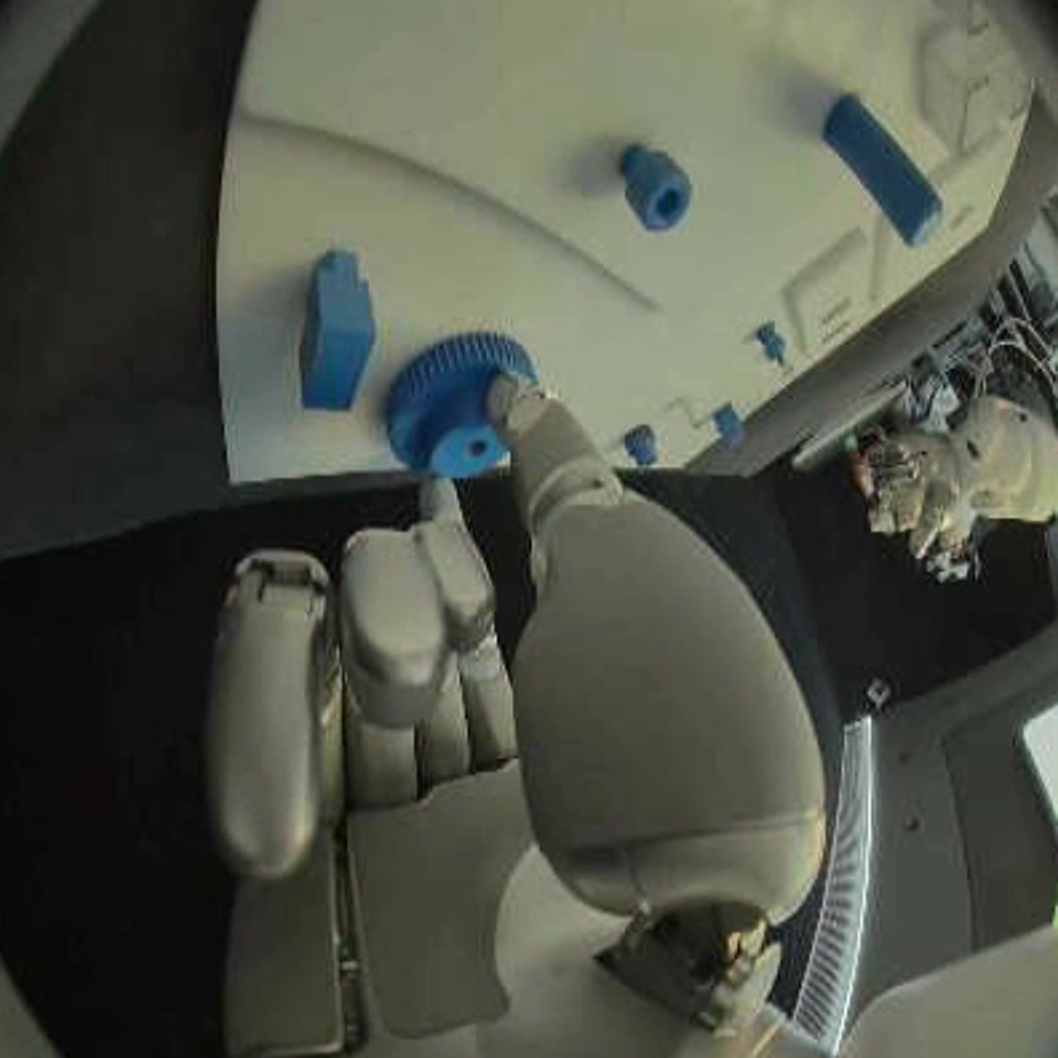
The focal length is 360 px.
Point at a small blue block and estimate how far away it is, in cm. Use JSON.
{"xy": [337, 329], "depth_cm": 6.2}
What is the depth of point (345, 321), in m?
0.064
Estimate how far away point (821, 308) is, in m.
0.152
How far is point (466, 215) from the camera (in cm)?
7.4
